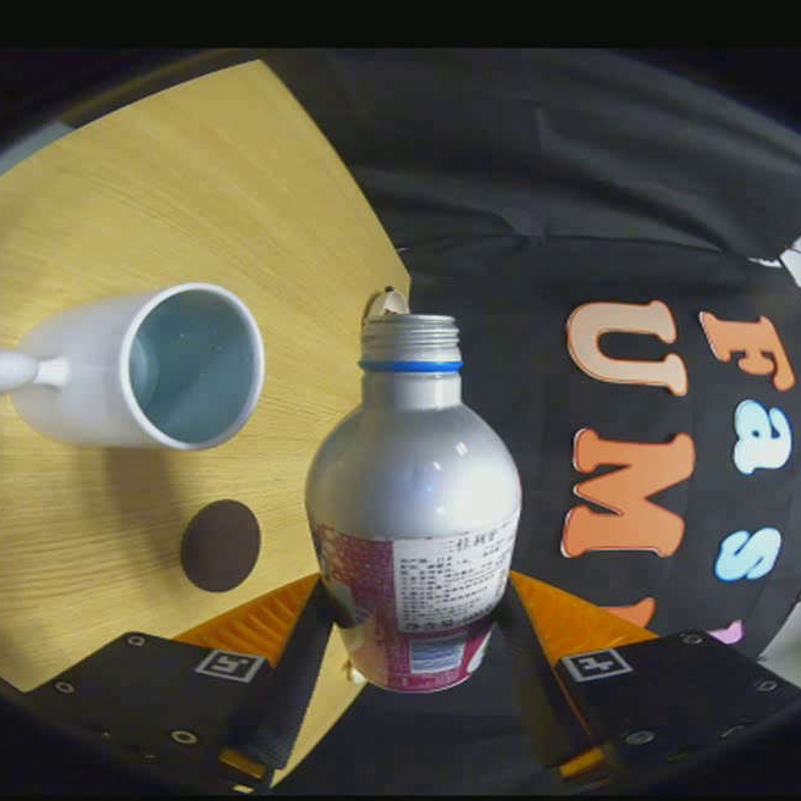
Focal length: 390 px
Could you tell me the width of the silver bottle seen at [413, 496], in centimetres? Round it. 6 cm
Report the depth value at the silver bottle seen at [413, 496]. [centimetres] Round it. 10 cm
